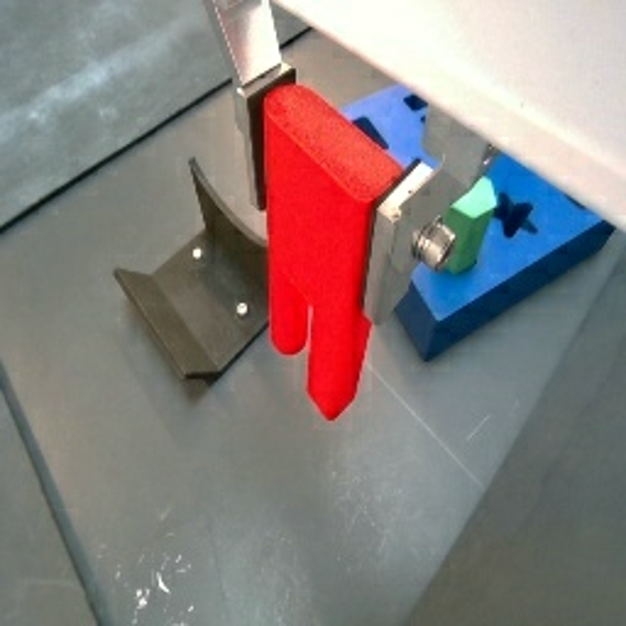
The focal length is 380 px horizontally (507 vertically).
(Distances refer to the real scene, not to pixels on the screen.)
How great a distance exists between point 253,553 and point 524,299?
303 millimetres

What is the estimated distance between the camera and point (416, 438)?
31.3 centimetres

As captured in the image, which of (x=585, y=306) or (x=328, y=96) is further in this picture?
(x=328, y=96)

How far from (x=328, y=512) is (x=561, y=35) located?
0.275 metres

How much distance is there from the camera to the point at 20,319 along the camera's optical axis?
0.381 meters

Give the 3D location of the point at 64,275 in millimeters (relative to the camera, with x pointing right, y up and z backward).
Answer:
(-257, 30, -404)

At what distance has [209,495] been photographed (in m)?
0.299

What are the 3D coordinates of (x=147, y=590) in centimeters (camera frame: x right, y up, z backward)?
(-11.3, -15.0, -27.1)

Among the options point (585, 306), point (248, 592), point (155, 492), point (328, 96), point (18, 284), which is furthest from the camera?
point (328, 96)

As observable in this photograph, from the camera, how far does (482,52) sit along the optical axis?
0.224 feet

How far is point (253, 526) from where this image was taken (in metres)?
0.288

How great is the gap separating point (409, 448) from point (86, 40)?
51.4 centimetres

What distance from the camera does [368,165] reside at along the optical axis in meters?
0.112

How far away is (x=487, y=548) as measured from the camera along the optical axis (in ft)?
0.825

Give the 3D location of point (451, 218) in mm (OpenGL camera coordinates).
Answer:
(113, 55, -296)

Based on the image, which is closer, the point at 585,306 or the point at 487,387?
the point at 487,387

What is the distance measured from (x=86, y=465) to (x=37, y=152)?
0.995 ft

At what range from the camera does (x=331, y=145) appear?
11.6 centimetres

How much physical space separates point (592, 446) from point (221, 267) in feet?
1.077

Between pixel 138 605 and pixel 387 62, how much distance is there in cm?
30.2

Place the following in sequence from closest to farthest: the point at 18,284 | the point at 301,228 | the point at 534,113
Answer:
the point at 534,113 < the point at 301,228 < the point at 18,284

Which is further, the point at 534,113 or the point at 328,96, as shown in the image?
the point at 328,96

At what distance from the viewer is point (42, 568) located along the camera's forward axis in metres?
0.259
